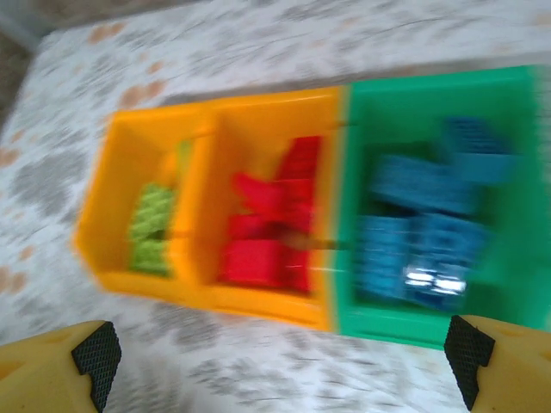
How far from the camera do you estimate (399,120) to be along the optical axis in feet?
0.865

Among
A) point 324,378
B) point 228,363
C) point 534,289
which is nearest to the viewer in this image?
point 534,289

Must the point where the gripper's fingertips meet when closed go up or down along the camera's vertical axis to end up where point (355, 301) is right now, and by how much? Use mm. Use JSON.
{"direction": "down", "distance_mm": 32}

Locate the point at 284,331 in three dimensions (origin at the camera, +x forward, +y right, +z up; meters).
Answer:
(0.290, 0.006, -0.108)

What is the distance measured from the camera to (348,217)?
8.63 inches

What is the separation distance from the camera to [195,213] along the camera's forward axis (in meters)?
0.269

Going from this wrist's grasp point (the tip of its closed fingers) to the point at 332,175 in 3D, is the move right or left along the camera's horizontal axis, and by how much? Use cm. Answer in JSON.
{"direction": "right", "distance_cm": 3.7}

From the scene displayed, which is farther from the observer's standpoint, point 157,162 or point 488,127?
point 157,162

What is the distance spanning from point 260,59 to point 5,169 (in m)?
0.447

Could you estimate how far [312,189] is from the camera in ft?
0.907

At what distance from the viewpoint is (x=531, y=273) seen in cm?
17.6

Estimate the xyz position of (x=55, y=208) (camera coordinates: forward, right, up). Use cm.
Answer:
(45.2, -30.3, -0.3)

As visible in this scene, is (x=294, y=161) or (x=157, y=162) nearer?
(x=294, y=161)

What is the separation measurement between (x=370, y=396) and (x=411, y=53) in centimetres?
31.0

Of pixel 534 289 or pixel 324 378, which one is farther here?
pixel 324 378

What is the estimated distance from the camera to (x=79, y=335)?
0.261ft

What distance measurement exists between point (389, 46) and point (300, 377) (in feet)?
1.066

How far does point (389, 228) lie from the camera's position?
9.34 inches

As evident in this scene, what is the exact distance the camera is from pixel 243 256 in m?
0.262

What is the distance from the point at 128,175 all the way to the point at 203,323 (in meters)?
0.174

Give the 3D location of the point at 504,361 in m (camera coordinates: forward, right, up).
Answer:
(0.071, 0.049, -0.033)

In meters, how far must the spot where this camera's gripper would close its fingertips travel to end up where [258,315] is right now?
0.184

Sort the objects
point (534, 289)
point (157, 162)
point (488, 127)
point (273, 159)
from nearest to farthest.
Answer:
point (534, 289), point (488, 127), point (273, 159), point (157, 162)

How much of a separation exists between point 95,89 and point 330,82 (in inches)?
14.52

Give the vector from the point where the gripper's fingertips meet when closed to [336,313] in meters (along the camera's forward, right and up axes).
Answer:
(0.136, 0.039, -0.038)

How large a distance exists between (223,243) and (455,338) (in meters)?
0.232

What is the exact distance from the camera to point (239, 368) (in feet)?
0.965
